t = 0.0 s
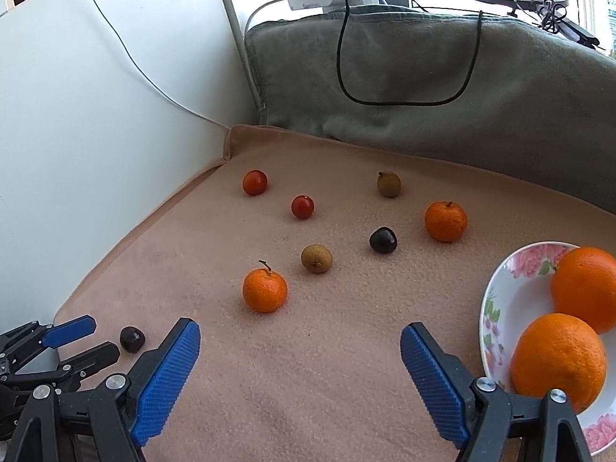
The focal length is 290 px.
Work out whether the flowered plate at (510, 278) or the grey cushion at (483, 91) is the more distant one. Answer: The grey cushion.
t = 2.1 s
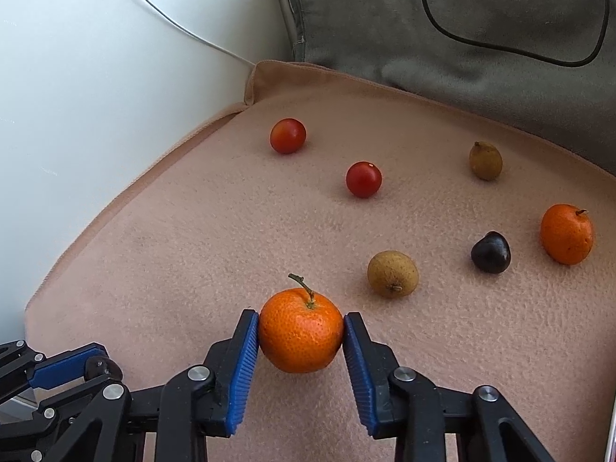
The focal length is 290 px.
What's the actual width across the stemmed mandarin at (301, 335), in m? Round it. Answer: 0.04 m.
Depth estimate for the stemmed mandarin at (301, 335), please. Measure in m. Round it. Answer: 0.11 m.
